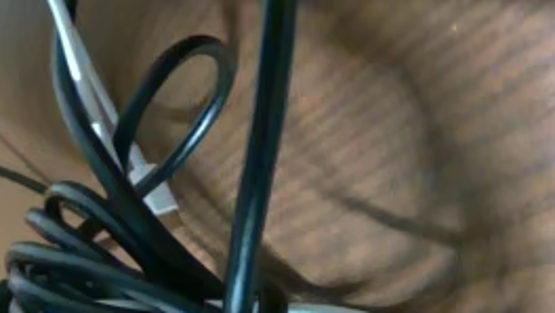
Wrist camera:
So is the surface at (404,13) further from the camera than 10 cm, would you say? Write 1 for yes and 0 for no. 1
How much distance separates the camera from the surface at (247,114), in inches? 7.3 in
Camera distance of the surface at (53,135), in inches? 10.5 in
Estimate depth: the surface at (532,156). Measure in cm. 13.9 cm
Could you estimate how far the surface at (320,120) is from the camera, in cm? 16.9 cm
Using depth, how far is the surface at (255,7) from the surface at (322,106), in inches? 1.1 in
